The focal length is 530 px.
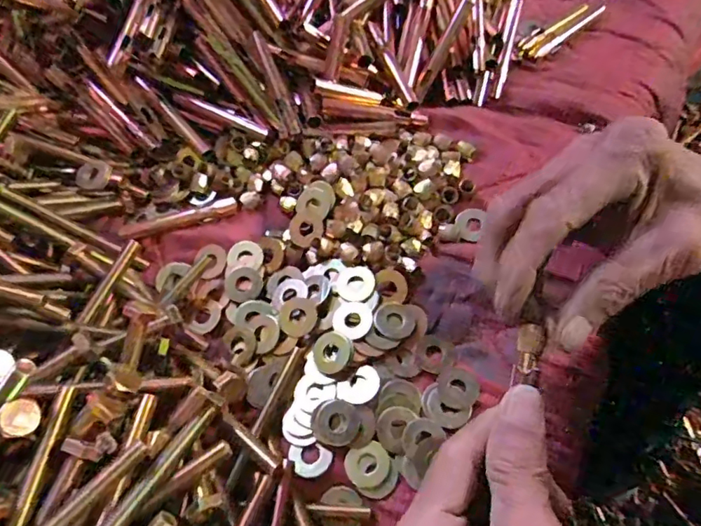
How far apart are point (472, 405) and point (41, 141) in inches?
13.74

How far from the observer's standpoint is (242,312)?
1.121ft

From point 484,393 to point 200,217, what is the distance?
22.6 centimetres

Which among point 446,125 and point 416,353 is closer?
point 416,353

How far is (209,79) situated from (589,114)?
0.957 ft

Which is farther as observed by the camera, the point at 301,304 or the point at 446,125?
the point at 446,125

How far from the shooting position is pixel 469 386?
1.020 ft

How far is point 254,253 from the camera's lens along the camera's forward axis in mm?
358

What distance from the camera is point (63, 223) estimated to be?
354mm

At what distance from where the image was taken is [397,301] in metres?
0.335

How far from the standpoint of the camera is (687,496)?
2.092 feet

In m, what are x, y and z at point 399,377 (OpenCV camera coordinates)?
(0.029, 0.068, 0.312)

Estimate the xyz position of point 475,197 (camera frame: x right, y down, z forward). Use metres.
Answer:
(0.088, -0.046, 0.369)

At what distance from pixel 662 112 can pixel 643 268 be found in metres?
0.263

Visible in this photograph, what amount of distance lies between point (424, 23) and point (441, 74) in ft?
0.150

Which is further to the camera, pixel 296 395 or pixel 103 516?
pixel 296 395

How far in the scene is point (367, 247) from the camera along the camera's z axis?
1.111ft

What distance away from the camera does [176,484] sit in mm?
249

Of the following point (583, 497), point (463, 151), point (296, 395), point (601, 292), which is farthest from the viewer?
point (583, 497)

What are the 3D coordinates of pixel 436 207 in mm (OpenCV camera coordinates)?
(60, -38, 366)

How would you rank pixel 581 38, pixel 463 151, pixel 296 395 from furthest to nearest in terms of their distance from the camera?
pixel 581 38 > pixel 463 151 > pixel 296 395

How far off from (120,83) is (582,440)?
66.1 cm

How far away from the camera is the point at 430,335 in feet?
1.074
